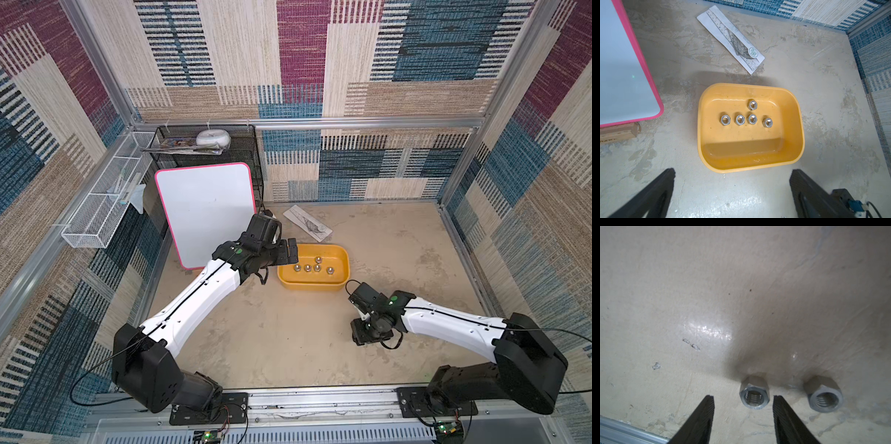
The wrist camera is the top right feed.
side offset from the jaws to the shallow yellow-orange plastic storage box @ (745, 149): 0.024 meters to the right
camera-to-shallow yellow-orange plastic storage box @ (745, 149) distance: 0.301 meters
